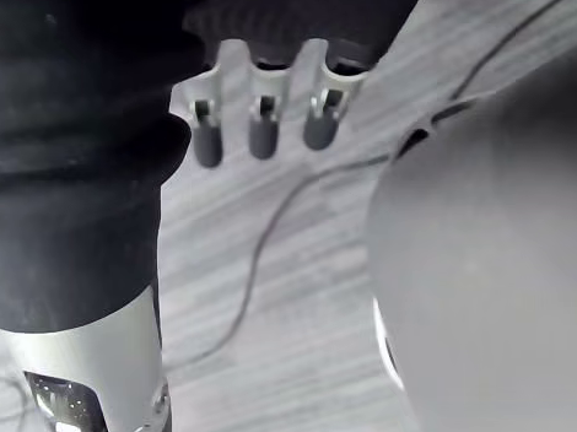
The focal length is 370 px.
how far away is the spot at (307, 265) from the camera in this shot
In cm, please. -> Around 64.3 cm.
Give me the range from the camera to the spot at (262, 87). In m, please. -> The spot at (262, 87) sits about 0.143 m away.
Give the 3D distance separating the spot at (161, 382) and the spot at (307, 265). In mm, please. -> I get 563 mm.
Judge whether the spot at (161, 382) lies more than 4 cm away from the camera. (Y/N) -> Y.
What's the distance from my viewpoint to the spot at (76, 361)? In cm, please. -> 6.6 cm.
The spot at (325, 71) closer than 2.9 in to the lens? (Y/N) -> N.
